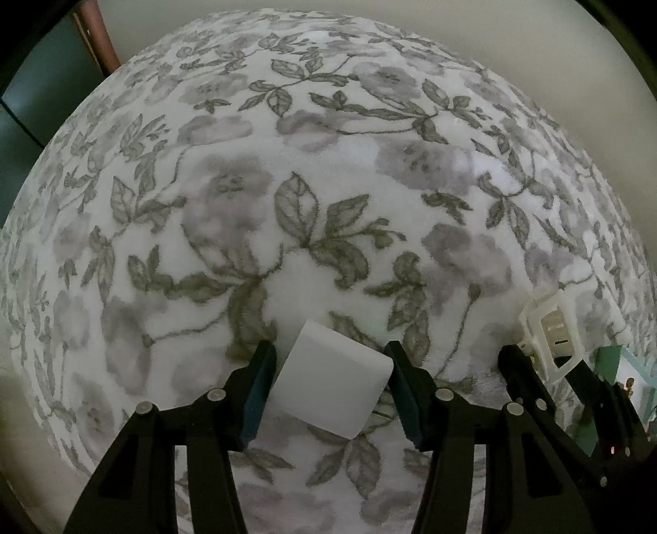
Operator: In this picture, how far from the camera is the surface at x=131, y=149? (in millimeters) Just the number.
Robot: 153
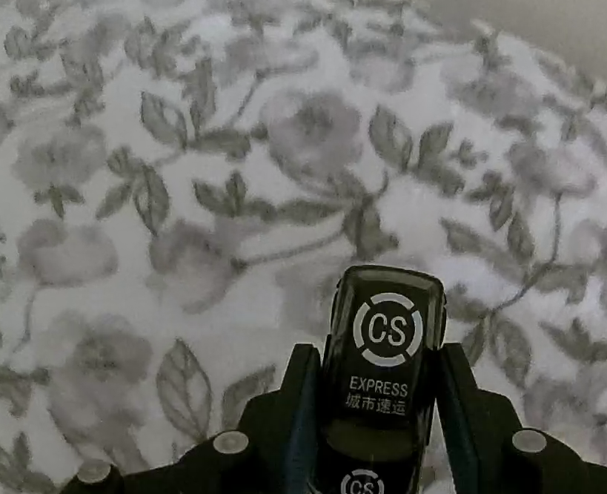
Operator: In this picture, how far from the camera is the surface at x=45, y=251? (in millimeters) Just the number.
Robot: 231
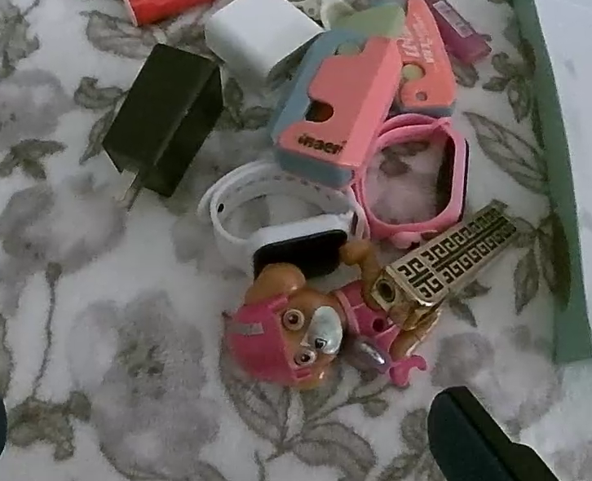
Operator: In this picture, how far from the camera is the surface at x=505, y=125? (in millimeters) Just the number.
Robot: 239
